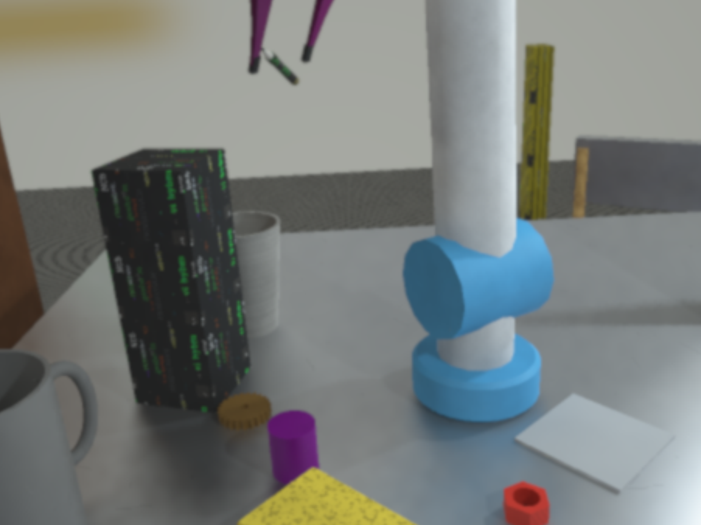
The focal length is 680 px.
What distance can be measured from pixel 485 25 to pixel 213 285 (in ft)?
0.906

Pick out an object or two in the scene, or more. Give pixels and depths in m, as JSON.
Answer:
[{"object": "nut", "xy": [530, 499], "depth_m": 0.436}, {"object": "cylinder", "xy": [292, 445], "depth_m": 0.456}, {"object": "gear", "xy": [244, 410], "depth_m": 0.540}]

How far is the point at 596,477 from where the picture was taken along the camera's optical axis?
0.456 m

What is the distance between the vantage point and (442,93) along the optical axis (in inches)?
18.39

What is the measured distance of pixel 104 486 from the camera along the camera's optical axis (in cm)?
47.5

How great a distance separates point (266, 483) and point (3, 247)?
626 millimetres

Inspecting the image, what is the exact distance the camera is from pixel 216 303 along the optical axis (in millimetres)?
544

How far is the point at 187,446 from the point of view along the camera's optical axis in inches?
20.23

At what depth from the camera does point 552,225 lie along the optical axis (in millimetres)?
931

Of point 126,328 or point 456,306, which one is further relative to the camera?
point 126,328

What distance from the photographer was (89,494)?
469mm

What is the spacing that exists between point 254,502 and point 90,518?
0.351 feet

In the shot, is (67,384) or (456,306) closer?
(456,306)

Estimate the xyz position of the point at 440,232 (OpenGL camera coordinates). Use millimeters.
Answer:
(67, 23, -507)

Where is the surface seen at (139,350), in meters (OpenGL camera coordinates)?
(-0.171, -0.071, -0.549)

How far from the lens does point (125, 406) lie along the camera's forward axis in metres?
0.570

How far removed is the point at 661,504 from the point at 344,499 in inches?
7.91
